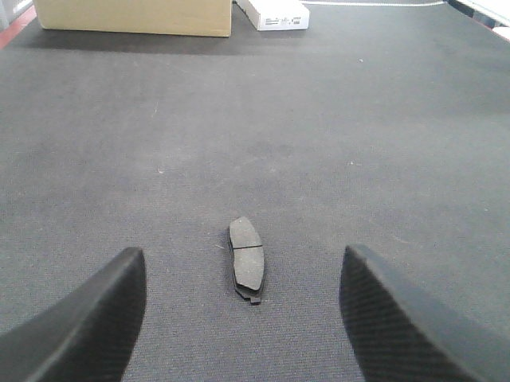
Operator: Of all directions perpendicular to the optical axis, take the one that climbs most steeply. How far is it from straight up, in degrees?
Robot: 40
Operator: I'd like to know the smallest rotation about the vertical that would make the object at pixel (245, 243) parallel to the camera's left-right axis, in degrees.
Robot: 83
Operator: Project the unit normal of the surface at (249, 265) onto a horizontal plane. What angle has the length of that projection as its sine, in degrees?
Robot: 2
